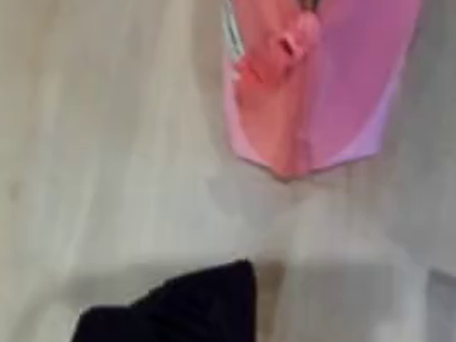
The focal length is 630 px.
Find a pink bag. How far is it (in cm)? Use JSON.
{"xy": [315, 63], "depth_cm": 25.0}
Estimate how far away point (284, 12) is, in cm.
24.4
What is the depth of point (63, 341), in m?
0.320
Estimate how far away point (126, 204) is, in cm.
33.0
